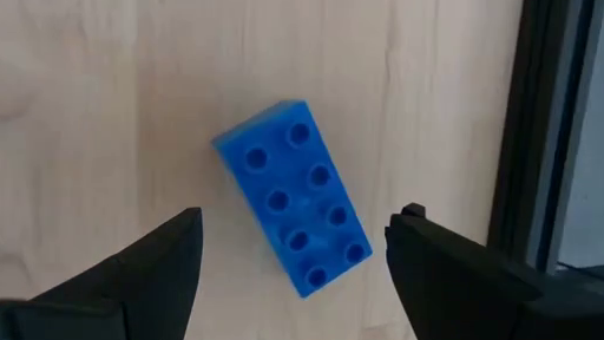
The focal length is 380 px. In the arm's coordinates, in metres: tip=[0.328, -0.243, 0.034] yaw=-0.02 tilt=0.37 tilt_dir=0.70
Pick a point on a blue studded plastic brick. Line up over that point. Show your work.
Blue studded plastic brick: at (295, 195)
Going straight down, the gripper lands at: (276, 210)
Gap right in the picture ≈ 0.007 m
Gap up in the picture ≈ 0.004 m
Picture right, in the arm's axes = (cos(yaw), sin(yaw)) = (cos(-0.02), sin(-0.02)) = (1.000, -0.020)
Picture up, in the arm's axes = (-sin(yaw), cos(yaw)) = (0.020, 1.000)
Move = gap right * picture right + gap up * picture up = 0.007 * (1.000, -0.020) + 0.004 * (0.020, 1.000) = (0.007, 0.004) m
Goal = tip + move = (0.328, -0.243) + (0.007, 0.004) = (0.335, -0.239) m
Length of the move = sqrt(0.007^2 + 0.004^2) = 0.008 m
Already lined up (within 0.02 m)? 0.008 < 0.02, so yes
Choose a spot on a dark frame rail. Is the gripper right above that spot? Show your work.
Dark frame rail: at (553, 96)
Going straight down, the gripper lands at: (276, 210)
Gap right in the picture ≈ 0.116 m
Gap up in the picture ≈ 0.037 m
Picture right, in the arm's axes = (cos(yaw), sin(yaw)) = (cos(-0.02), sin(-0.02)) = (1.000, -0.020)
Picture up, in the arm's axes = (-sin(yaw), cos(yaw)) = (0.020, 1.000)
Move = gap right * picture right + gap up * picture up = 0.116 * (1.000, -0.020) + 0.037 * (0.020, 1.000) = (0.117, 0.035) m
Goal = tip + move = (0.328, -0.243) + (0.117, 0.035) = (0.445, -0.208) m
Length of the move = sqrt(0.117^2 + 0.035^2) = 0.122 m
Lined up (within 0.02 m)? 0.122 >= 0.02, so no
